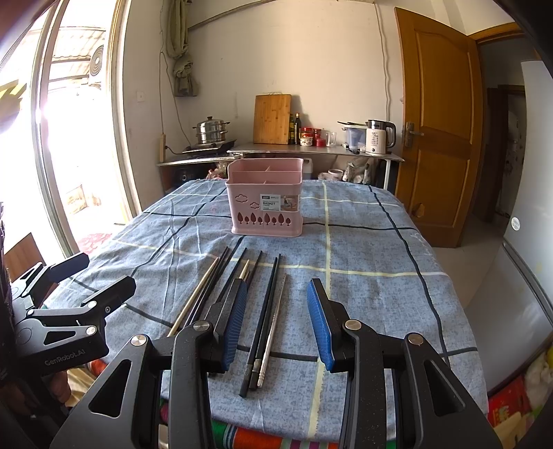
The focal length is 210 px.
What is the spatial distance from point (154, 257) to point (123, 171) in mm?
1360

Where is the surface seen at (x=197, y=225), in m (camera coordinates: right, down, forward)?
(-0.182, -0.015, 0.480)

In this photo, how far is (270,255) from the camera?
372 millimetres

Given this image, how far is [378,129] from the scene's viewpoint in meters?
1.125

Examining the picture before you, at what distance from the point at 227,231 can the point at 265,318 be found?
0.248m

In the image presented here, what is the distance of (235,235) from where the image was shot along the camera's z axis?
434 mm

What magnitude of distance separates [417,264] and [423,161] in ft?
4.400

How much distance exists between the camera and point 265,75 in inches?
57.11

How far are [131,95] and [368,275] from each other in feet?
5.771

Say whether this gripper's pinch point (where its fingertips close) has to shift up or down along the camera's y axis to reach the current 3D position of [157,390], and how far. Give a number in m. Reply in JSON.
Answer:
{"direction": "down", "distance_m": 0.022}

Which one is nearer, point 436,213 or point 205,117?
point 436,213

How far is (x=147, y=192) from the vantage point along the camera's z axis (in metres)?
1.460

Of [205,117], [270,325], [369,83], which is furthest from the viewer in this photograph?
[205,117]

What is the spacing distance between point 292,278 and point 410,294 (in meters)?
0.186

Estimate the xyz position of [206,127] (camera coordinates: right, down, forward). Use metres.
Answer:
(-0.532, -0.806, 1.451)

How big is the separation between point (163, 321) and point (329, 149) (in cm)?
148.2

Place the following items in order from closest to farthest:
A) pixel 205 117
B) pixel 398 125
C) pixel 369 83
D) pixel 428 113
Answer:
1. pixel 428 113
2. pixel 369 83
3. pixel 398 125
4. pixel 205 117

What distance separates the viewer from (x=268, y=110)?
5.137ft

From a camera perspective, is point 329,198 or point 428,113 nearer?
point 329,198

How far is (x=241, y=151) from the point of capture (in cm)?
137.9

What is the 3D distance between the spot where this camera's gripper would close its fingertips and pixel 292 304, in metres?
0.158

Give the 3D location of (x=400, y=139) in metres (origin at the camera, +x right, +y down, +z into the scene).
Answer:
(0.977, -0.719, 1.338)

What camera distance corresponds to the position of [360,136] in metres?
1.361

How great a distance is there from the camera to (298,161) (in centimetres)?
43.8

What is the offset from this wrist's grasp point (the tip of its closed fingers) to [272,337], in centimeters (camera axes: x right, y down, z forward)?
(-0.5, 8.7, 9.9)

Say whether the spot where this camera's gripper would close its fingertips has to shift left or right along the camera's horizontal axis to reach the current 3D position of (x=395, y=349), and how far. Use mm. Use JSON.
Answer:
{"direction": "right", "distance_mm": 46}
